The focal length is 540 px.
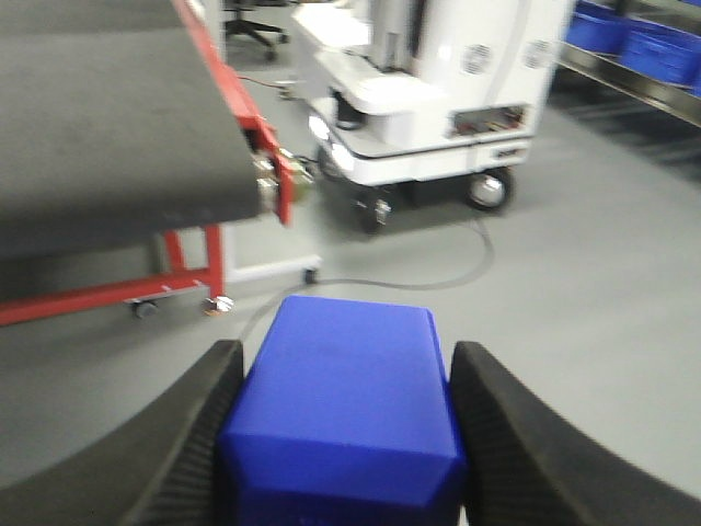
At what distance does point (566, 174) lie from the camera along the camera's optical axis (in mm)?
2460

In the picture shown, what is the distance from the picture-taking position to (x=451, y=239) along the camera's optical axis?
77.70 inches

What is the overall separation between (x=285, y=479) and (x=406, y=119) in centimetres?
169.7

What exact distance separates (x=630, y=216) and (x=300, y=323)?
236.4 centimetres

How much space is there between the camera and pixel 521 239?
2.01m

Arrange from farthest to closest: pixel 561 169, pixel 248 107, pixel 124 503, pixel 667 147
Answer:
pixel 667 147 > pixel 561 169 > pixel 248 107 > pixel 124 503

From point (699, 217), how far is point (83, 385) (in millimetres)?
2321

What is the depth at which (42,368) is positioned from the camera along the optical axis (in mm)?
1366

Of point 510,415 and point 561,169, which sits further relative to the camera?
point 561,169

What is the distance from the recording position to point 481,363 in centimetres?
10.8

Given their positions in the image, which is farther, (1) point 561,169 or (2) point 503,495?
(1) point 561,169

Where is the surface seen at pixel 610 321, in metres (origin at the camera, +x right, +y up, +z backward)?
(0.805, -0.238, -1.688)

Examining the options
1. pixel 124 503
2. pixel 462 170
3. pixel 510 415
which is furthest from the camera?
pixel 462 170

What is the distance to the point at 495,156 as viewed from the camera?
1985mm

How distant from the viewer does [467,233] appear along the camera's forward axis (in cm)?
200.8

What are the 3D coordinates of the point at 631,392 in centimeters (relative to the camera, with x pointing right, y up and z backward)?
(75.4, -39.8, -146.5)

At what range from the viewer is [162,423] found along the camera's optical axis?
8.6 centimetres

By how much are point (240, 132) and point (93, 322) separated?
1003 mm

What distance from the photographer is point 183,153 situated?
0.68 metres

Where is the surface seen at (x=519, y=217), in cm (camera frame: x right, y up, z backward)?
(66.5, 10.6, -213.2)

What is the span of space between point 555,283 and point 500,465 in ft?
6.08

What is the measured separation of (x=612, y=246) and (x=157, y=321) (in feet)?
5.28
